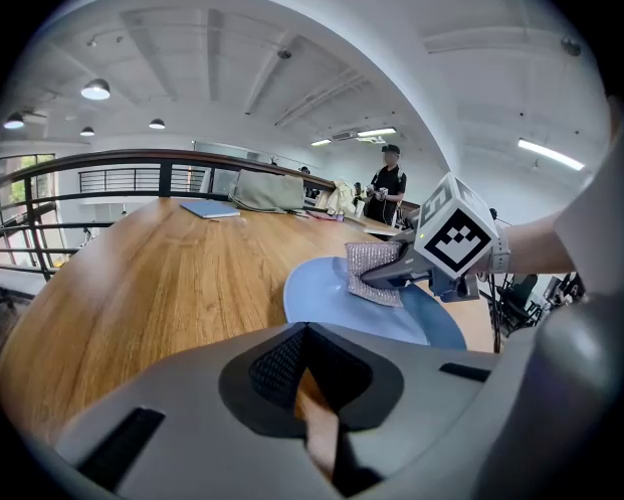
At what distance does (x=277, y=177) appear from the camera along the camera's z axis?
0.666 metres

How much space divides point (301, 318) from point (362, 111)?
4.701m

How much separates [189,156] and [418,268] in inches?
38.71

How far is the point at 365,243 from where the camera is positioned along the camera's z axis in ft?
0.787

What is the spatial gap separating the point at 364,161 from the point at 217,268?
5.442 metres

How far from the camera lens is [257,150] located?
15.219 ft

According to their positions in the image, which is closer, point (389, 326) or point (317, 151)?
point (389, 326)

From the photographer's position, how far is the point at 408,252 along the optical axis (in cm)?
18.7

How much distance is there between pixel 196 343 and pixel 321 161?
666.3 cm

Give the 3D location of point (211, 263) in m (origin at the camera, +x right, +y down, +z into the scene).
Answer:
(-0.160, 0.021, 0.214)

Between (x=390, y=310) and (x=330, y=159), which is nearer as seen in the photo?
(x=390, y=310)

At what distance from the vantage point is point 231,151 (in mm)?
4363

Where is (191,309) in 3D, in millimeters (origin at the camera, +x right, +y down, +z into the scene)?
(-129, 64, 130)

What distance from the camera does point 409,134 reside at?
2.871 meters

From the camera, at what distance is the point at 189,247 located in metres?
0.230

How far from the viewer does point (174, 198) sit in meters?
0.518

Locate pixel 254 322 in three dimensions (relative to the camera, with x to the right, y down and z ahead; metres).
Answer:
(-0.060, 0.077, 0.145)

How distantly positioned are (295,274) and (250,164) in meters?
0.820

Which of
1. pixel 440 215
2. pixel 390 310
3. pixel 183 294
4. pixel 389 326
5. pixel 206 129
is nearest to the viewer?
pixel 440 215

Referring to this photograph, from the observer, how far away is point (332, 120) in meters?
3.711

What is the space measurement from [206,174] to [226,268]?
17.167ft

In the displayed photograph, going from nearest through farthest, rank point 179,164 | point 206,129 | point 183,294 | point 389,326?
point 183,294 → point 389,326 → point 179,164 → point 206,129

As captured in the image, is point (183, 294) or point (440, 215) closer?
point (440, 215)
